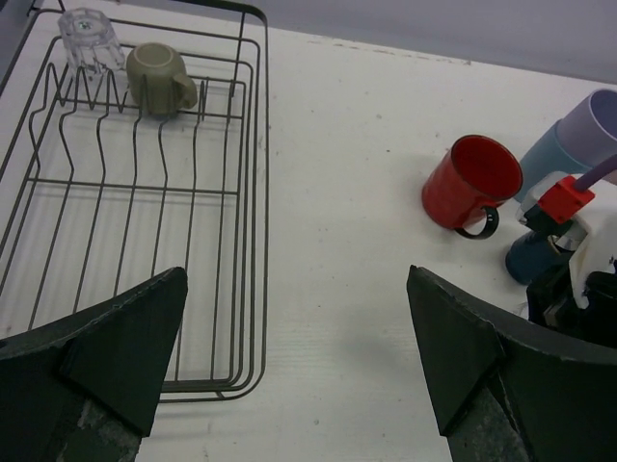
The separation between the fingertips and the blue cup seen at (547, 156) measures 437mm.
The red mug seen at (478, 175) is positioned to the gripper's right.
Only counting the approach direction, the red mug seen at (478, 175) is forward of the fingertip plane by 288mm.
